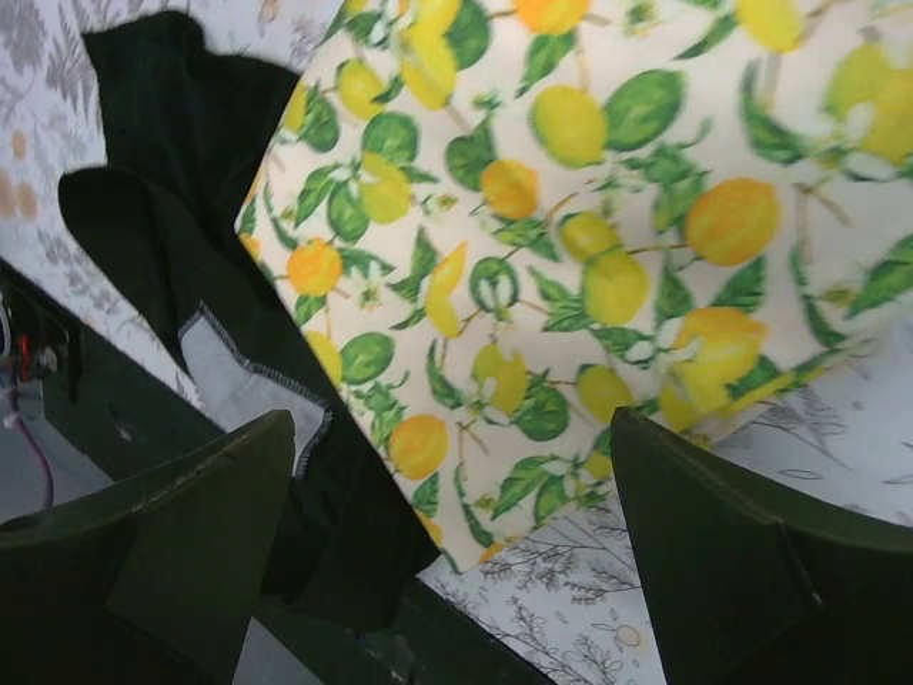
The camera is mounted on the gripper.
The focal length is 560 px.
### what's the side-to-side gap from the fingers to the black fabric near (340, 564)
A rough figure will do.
Close to 4 centimetres to the left.

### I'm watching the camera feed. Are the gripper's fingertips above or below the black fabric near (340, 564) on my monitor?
In the picture, the gripper's fingertips are above the black fabric near (340, 564).

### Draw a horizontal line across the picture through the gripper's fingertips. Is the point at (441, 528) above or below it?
In the picture, the point at (441, 528) is below the gripper's fingertips.

